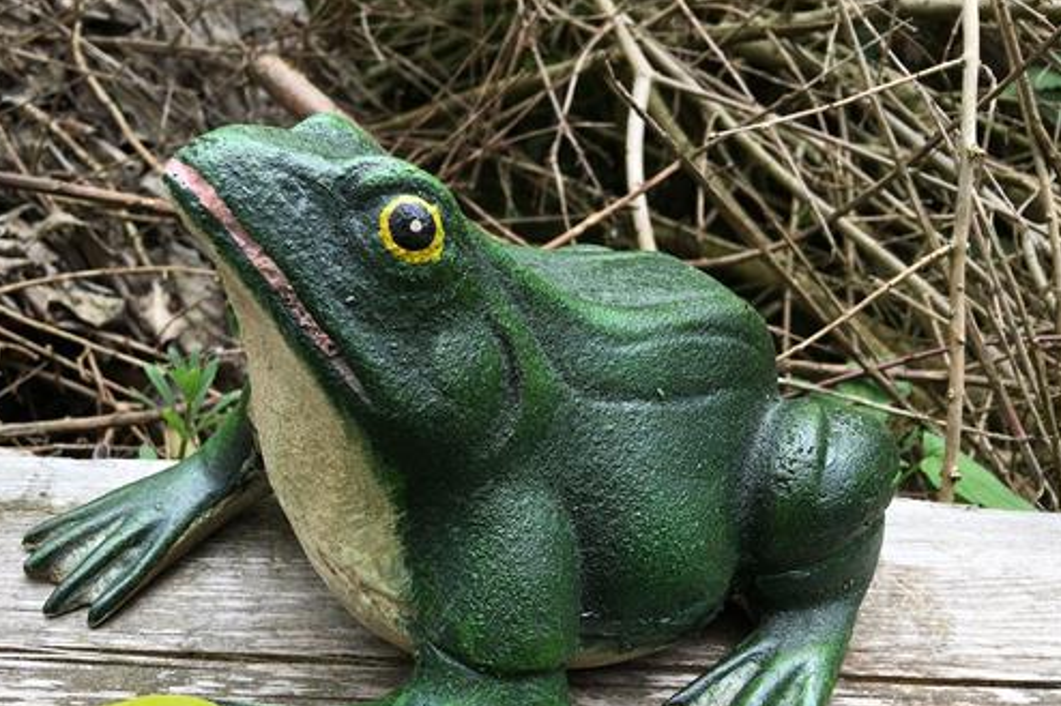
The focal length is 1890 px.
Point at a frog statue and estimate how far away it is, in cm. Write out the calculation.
Pixel: (484, 481)
Edge pixels: (39, 526), (870, 571)
Size in pixels = sqrt((870 - 39)**2 + (571 - 526)**2) = 832 px
Real size ~ 20.5 cm
Depth = focal length * real size / size in pixels = 1890 * 20.5 / 832 = 46.6 cm
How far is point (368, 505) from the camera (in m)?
0.460
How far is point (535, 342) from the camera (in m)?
0.463
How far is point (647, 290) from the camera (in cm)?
50.0
